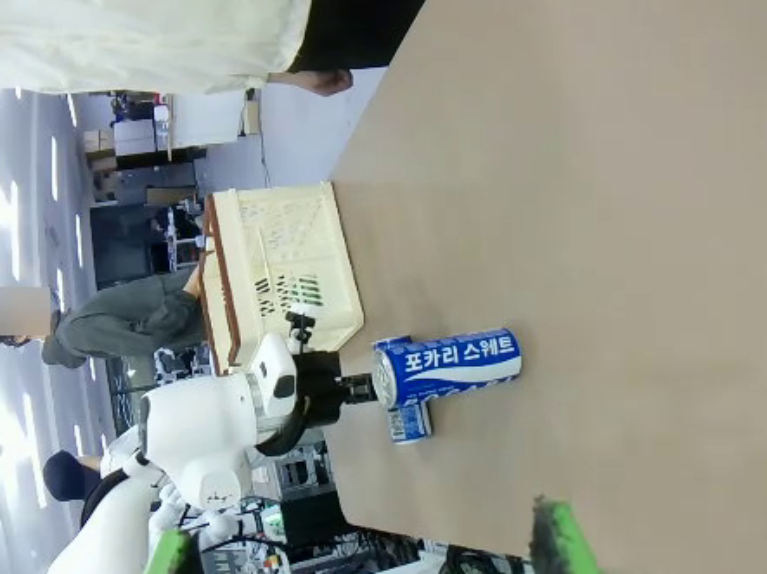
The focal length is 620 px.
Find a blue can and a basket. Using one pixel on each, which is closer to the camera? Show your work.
Blue can: pixel (416, 372), depth ~ 54.2 cm
Basket: pixel (277, 255), depth ~ 93.0 cm
Compare the depths: 54.2 < 93.0
Closer to the camera: blue can
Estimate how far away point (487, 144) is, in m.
0.56
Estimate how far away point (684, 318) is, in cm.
37.5
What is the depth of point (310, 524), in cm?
312.5
